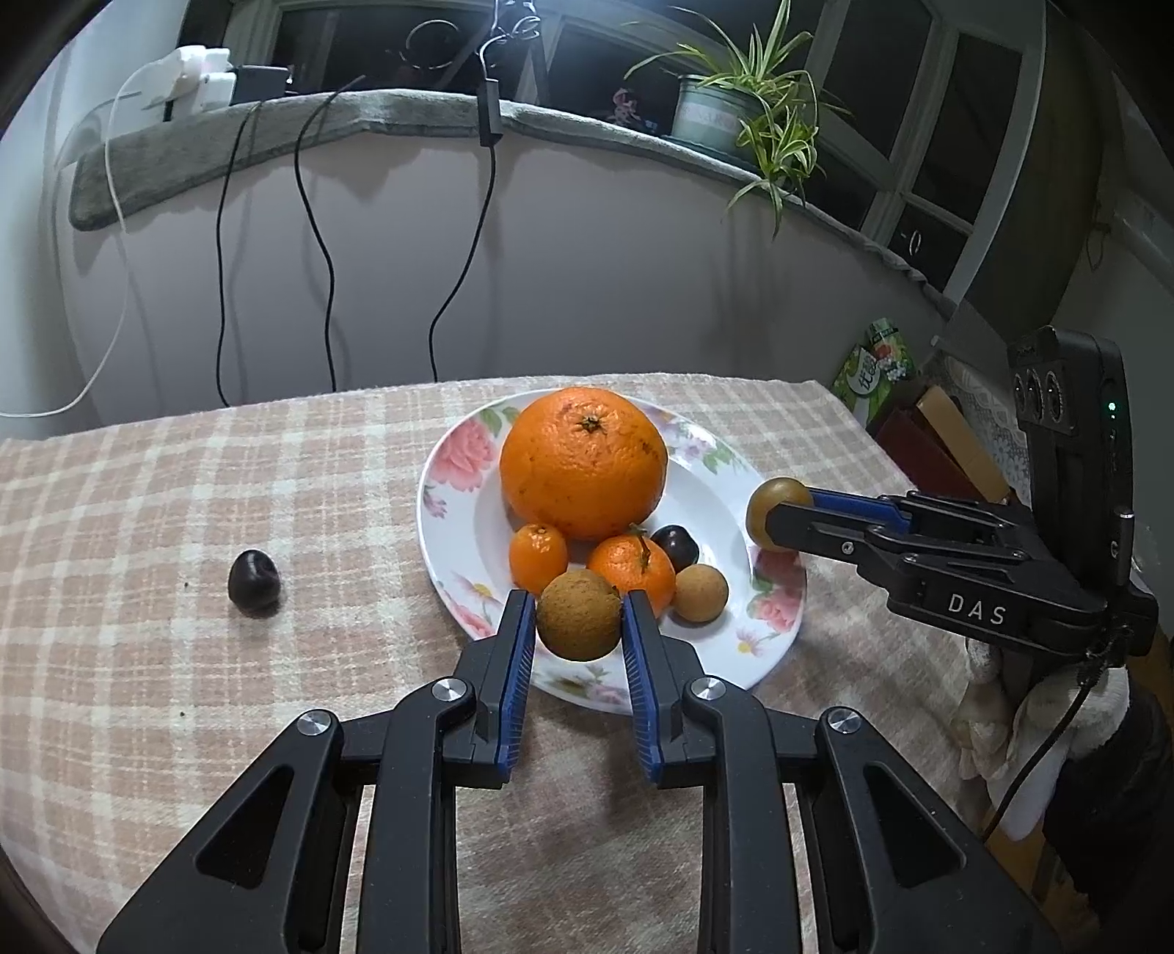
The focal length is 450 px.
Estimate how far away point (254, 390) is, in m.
0.38
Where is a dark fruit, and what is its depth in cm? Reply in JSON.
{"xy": [254, 584], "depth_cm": 13.8}
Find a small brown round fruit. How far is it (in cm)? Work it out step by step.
Pixel: (580, 604)
Endpoints: (578, 569), (578, 660)
Size in pixels = 660 - 569 = 91 px
True size ≈ 2.6 cm
Depth = focal length · true size / size in pixels = 450 · 2.6 / 91 = 12.9 cm
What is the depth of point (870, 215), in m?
1.38
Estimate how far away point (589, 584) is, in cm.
12.4
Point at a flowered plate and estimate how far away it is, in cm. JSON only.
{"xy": [467, 525], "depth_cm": 17.9}
